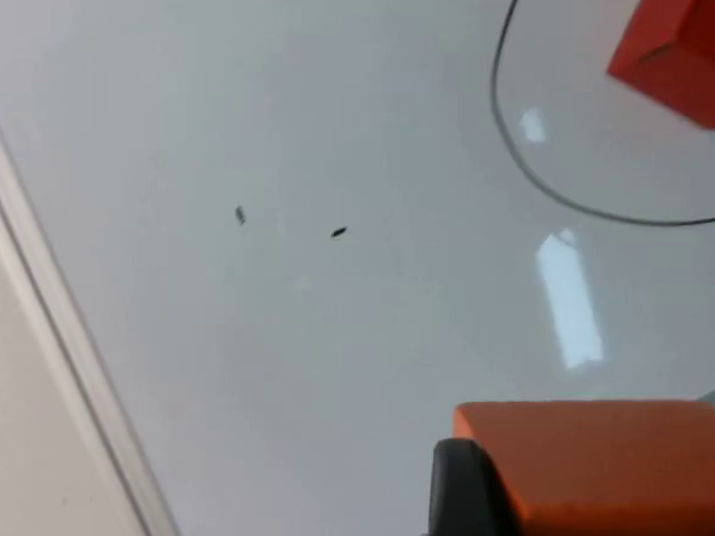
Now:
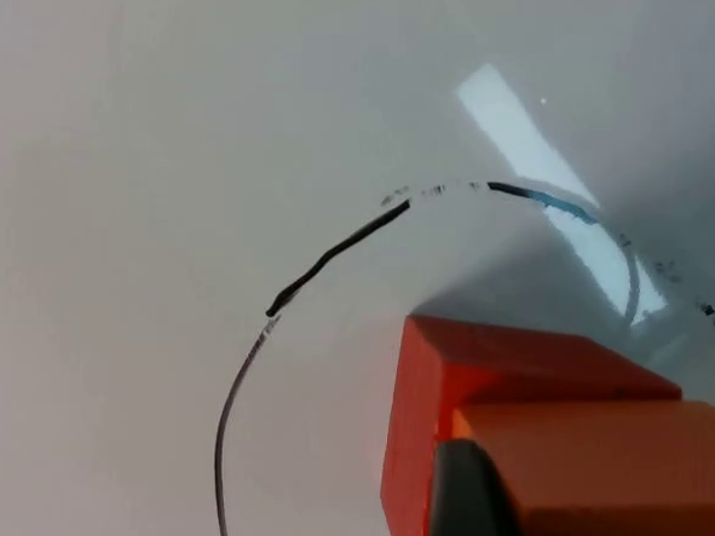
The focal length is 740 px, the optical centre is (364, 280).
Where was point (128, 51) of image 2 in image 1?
out of view
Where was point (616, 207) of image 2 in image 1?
out of view
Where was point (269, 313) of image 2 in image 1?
out of view
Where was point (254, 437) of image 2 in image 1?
[527, 17]
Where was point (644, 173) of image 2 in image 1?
out of view
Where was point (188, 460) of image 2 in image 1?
[481, 17]
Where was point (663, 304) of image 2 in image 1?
out of view
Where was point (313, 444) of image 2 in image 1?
[563, 36]
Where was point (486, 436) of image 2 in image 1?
moved
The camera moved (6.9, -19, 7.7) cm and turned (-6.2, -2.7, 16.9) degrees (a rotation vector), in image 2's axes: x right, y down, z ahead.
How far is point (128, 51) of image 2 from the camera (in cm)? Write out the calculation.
In image 1: out of view, so can't triangulate
Estimated depth ≈ 18.3 cm
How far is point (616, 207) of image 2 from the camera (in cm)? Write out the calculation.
In image 1: out of view, so can't triangulate
Estimated depth ≈ 19.7 cm
